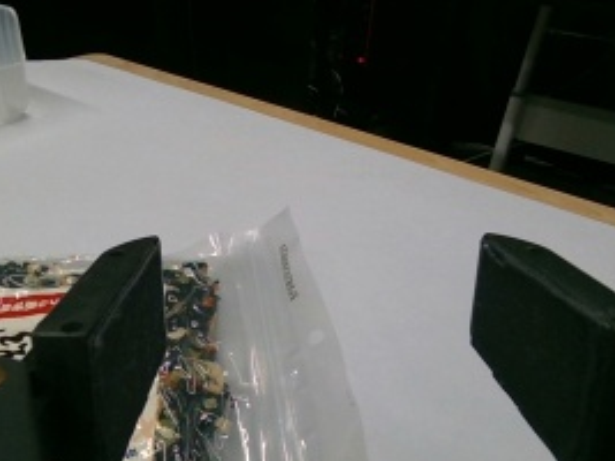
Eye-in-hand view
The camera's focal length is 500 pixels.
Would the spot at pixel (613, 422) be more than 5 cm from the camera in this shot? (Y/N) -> Y.
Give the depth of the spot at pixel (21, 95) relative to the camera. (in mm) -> About 445 mm.
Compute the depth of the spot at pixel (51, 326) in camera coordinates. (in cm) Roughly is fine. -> I'd say 6 cm.
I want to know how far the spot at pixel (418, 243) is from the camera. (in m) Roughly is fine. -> 0.33 m from the camera.
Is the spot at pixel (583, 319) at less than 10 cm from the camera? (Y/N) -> Y.
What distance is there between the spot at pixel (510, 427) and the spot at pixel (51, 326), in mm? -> ~206 mm
